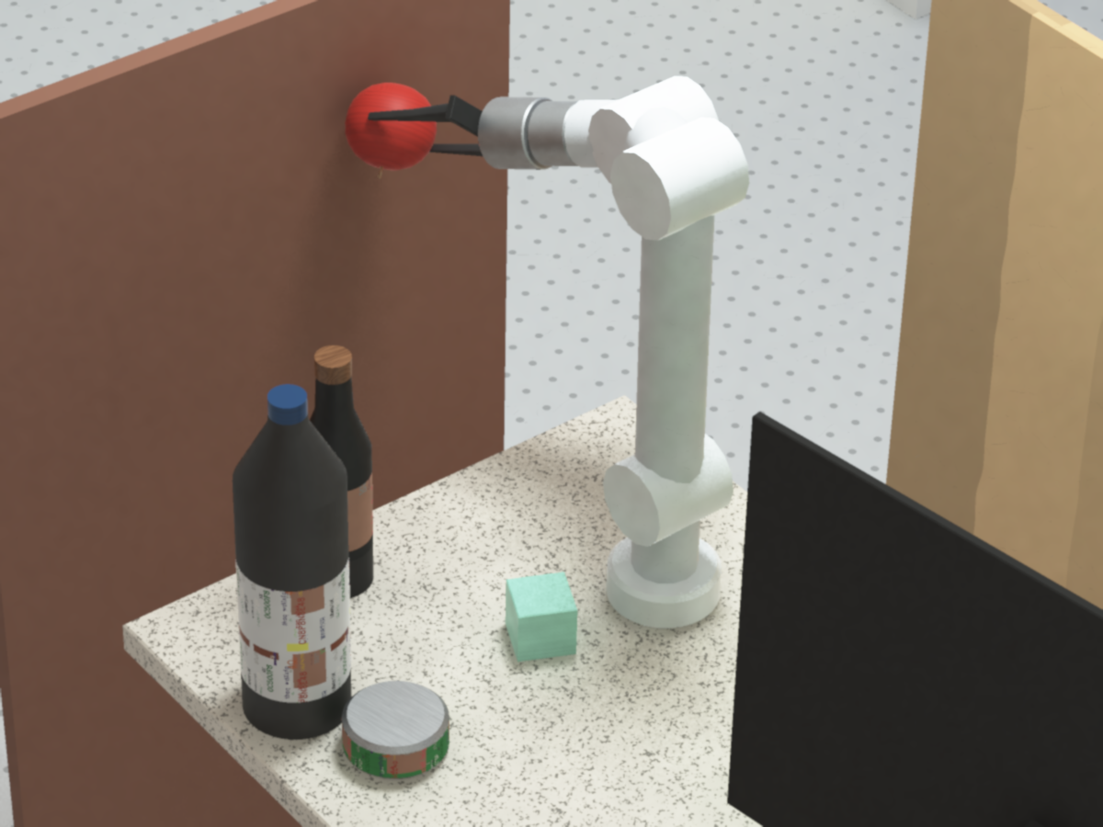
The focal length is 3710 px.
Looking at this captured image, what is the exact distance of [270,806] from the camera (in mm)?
3604

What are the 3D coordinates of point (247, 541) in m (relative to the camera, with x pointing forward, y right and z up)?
(2.838, -0.233, -0.098)

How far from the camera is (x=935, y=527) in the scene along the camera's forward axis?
2429 mm

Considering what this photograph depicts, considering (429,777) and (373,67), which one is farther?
(373,67)

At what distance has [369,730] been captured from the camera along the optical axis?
9.530ft

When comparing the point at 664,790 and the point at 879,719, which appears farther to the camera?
the point at 664,790

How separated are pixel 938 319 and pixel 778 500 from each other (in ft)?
3.237

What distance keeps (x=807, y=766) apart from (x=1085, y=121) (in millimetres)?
805

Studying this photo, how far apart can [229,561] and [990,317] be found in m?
0.735

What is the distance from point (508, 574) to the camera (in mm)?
3111

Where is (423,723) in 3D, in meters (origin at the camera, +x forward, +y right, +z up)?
(2.913, -0.101, -0.244)

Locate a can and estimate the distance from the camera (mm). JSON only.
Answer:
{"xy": [395, 730], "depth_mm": 2906}

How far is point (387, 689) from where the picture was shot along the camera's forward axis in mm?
2943

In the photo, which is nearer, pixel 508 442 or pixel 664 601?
pixel 664 601

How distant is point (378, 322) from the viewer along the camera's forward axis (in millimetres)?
3347

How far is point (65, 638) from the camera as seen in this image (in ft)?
10.833

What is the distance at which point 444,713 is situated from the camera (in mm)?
2922

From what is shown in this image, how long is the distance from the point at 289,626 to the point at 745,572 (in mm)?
441
